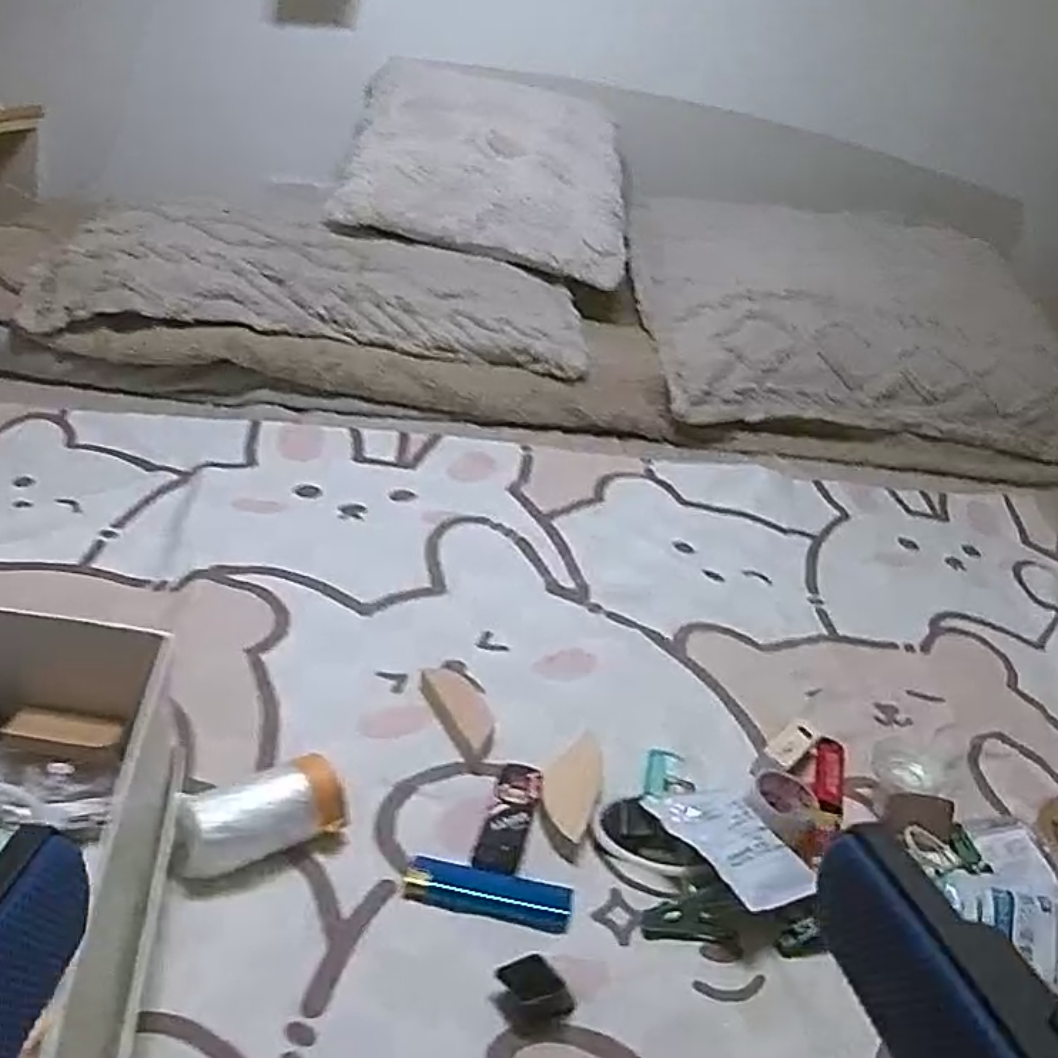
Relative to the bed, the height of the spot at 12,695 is 70mm.
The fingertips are 247mm off the bed.
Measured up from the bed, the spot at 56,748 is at 71mm.
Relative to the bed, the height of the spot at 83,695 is 75mm.
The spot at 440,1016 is 0mm above the bed.
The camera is 343mm above the bed.
